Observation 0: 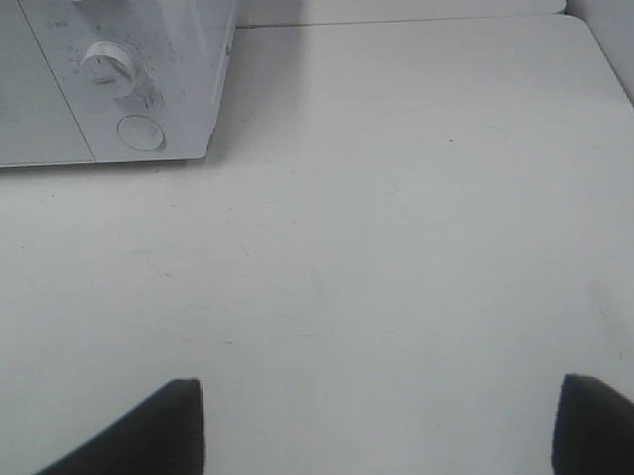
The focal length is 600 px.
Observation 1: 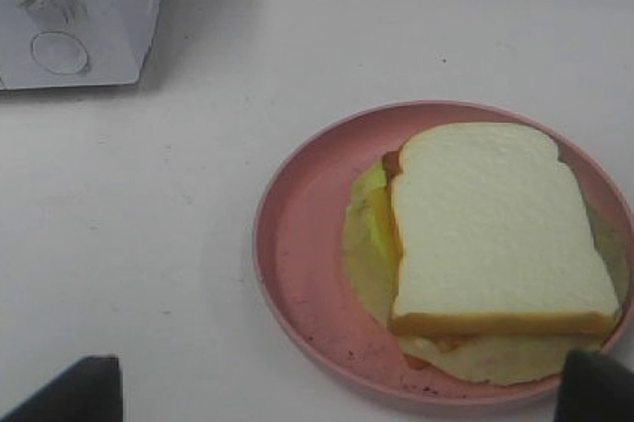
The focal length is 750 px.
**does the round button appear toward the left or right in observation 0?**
left

